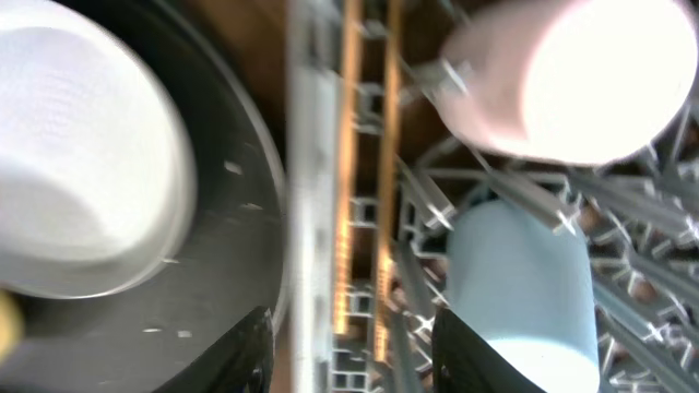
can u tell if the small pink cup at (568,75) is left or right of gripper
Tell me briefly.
I'd say right.

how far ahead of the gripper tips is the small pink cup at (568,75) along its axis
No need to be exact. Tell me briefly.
2 inches more.

